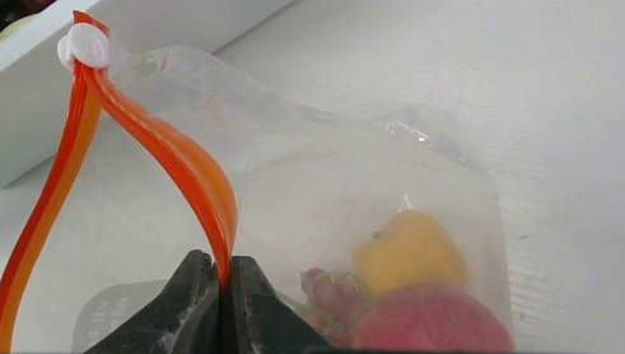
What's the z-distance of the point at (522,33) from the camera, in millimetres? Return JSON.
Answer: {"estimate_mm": 388}
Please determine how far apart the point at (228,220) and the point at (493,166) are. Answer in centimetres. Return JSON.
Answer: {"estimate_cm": 26.7}
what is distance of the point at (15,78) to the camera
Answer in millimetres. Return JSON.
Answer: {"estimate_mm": 340}
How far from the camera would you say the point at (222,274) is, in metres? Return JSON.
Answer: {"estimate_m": 0.122}
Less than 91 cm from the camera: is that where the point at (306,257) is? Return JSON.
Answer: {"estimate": true}
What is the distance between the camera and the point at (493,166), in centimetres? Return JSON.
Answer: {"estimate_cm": 36.6}
